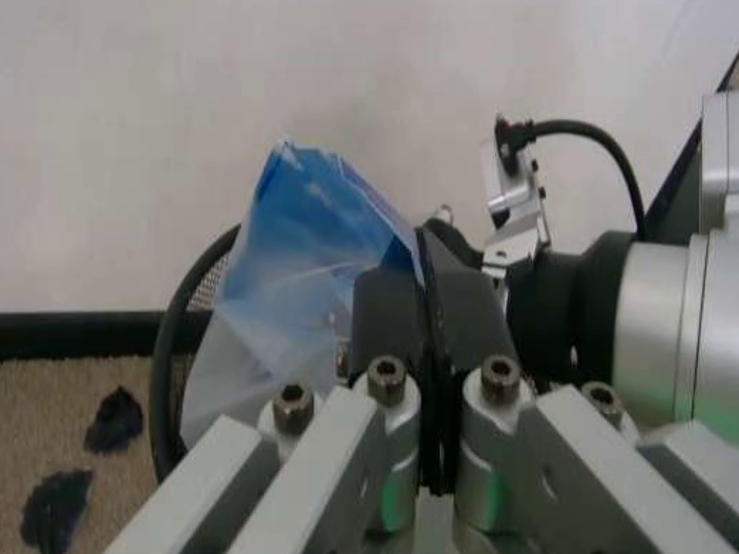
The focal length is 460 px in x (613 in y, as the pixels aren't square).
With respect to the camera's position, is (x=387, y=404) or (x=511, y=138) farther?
(x=511, y=138)

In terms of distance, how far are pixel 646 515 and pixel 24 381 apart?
0.584 m

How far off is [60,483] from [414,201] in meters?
0.412

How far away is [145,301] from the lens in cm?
49.0

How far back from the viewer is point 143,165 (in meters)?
0.410

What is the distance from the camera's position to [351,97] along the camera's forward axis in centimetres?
42.7

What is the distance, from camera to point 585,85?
49.5 cm

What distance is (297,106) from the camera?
0.419 m

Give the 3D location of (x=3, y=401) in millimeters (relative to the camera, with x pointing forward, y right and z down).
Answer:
(469, -370, 94)

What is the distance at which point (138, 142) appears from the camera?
397mm

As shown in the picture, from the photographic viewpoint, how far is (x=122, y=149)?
15.65 inches

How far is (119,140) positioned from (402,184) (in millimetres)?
270

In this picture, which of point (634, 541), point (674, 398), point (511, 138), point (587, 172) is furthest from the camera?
point (587, 172)

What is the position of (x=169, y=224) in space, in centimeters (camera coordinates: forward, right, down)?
(44.9, -19.5, -3.8)

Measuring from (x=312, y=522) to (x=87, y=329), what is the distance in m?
0.516

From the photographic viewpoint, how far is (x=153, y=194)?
16.83 inches

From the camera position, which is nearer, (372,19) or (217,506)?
(217,506)

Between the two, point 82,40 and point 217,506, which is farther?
point 82,40

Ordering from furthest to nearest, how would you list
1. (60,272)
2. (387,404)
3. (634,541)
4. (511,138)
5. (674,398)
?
(60,272) > (511,138) > (674,398) > (387,404) > (634,541)

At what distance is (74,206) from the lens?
413 millimetres

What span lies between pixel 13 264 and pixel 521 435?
499mm

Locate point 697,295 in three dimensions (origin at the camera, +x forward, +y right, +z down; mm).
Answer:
(182, 131, 6)

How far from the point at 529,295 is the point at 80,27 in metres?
0.349
